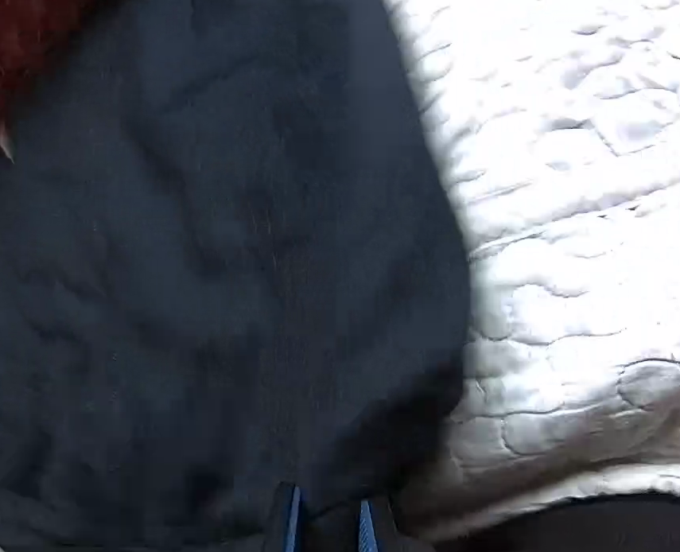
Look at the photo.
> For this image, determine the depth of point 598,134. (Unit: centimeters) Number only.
14.1
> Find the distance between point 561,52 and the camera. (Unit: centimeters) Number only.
15.5
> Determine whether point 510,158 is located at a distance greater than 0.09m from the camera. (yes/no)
yes
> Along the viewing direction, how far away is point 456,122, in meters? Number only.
0.170
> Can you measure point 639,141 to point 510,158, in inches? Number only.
1.8
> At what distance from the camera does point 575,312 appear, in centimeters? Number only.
13.6
